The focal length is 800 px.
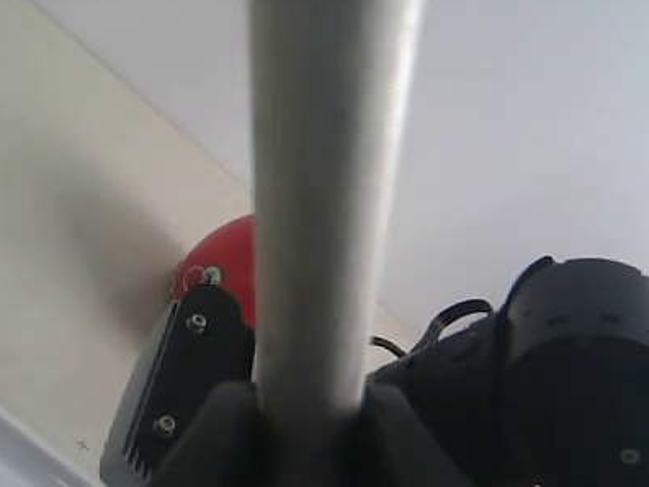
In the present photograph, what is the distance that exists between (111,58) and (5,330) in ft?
1.122

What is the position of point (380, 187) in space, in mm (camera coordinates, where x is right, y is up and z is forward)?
(5, 5, 77)

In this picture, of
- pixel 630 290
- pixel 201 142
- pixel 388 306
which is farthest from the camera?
pixel 388 306

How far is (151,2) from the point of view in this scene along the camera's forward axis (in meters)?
0.671

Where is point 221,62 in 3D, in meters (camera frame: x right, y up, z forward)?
(-0.094, 0.165, 0.731)

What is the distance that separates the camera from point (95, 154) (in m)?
0.618

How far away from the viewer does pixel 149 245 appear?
62.0cm

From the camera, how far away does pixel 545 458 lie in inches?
9.35

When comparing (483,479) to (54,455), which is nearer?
(483,479)

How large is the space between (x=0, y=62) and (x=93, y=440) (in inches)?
11.13

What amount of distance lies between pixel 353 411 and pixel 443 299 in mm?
1000

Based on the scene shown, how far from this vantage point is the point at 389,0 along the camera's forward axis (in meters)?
0.063

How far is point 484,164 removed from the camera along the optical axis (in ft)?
2.947

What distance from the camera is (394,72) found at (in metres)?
0.068

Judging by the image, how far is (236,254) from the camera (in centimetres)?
56.5

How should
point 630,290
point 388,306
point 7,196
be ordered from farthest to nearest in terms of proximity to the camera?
point 388,306, point 7,196, point 630,290

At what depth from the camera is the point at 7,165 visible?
0.514m

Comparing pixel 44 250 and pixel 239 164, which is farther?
pixel 239 164

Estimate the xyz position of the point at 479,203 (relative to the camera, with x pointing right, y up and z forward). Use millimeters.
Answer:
(182, 47, 948)

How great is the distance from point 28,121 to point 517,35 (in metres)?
0.458

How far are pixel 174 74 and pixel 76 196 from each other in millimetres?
208

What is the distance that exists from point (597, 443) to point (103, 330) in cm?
35.8

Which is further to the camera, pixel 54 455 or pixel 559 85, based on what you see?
pixel 559 85
